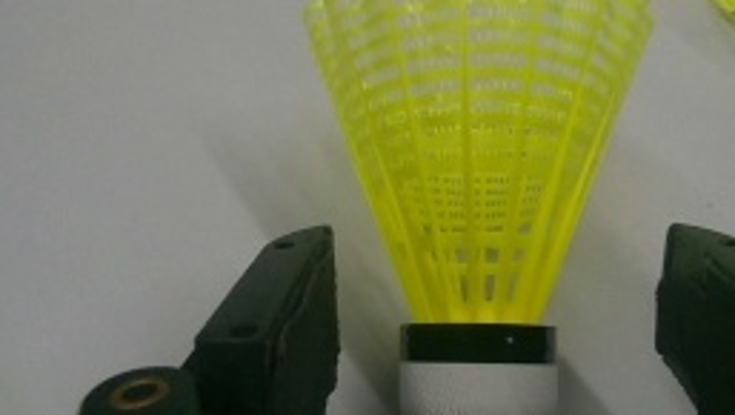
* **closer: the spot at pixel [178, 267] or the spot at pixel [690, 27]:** The spot at pixel [178, 267].
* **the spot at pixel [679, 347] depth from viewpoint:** 9 cm.
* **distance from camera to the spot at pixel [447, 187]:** 10 cm.
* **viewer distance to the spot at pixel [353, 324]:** 12 cm.
